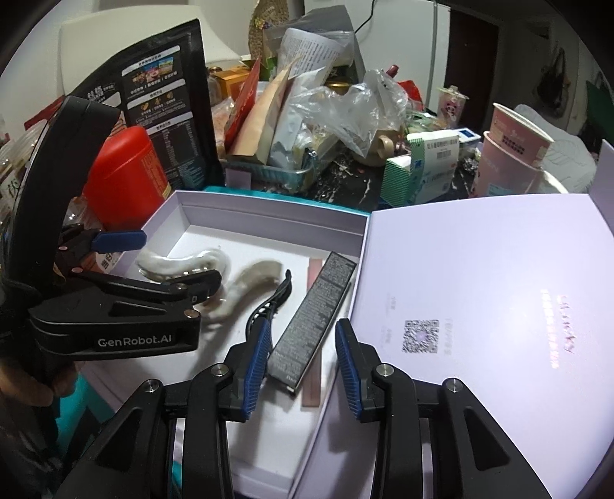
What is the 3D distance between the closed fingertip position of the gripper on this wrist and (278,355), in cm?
3.4

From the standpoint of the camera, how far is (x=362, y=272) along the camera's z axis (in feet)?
0.52

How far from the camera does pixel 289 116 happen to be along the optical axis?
27.0 cm

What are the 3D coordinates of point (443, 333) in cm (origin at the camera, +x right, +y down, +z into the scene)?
(7.2, 3.7, 10.2)

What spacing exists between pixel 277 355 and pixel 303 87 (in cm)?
30.6

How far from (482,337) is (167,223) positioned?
0.30m

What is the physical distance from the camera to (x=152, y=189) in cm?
21.4

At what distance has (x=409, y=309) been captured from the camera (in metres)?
0.12

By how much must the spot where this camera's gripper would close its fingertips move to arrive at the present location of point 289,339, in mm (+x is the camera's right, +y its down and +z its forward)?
(-10, 16, 24)

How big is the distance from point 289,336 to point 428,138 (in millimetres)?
255

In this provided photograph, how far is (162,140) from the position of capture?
0.24 m

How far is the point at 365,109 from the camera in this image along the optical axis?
242 mm

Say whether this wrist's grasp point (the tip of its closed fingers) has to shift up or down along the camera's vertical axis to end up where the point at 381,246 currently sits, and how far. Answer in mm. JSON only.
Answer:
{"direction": "up", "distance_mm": 48}

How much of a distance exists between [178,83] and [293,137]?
0.571 ft

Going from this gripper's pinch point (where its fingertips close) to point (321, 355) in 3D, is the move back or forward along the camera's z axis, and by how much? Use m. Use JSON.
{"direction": "forward", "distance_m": 0.045}

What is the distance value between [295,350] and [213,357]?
8.3cm

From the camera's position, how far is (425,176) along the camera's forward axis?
24.9 centimetres

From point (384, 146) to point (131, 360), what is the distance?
1.380 feet

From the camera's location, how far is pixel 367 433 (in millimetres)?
88

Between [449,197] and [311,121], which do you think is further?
[449,197]

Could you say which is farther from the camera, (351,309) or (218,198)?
(218,198)

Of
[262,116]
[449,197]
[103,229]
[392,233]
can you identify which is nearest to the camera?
[392,233]

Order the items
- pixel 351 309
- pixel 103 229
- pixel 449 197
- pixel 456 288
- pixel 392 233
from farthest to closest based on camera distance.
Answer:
pixel 449 197 → pixel 103 229 → pixel 392 233 → pixel 351 309 → pixel 456 288

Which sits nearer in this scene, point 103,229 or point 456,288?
point 456,288

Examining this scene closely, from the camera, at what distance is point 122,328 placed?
71 millimetres

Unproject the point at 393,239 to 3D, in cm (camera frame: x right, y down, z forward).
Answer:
(6.6, -1.6, 16.2)

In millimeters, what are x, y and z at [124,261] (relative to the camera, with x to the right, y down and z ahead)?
(-181, -1, 192)
